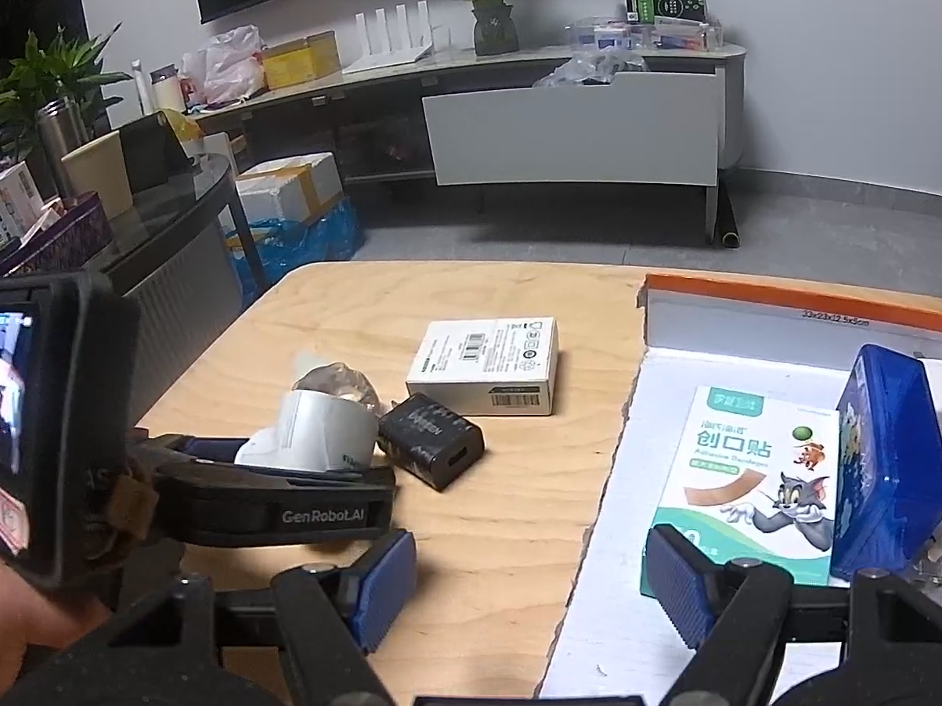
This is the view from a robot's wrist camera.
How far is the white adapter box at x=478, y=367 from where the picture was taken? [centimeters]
30.5 centimeters.
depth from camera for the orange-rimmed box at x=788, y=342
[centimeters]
30.7 centimeters.
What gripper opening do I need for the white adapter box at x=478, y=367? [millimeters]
78 millimeters.
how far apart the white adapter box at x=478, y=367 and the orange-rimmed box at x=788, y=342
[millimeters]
173 millimeters.
